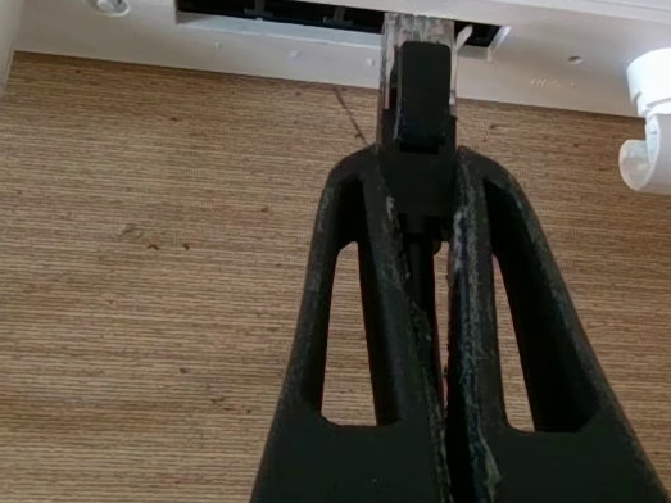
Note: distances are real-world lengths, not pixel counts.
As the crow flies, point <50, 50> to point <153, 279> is 5 centimetres.
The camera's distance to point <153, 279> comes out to 15 centimetres.
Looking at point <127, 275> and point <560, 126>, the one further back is point <560, 126>.
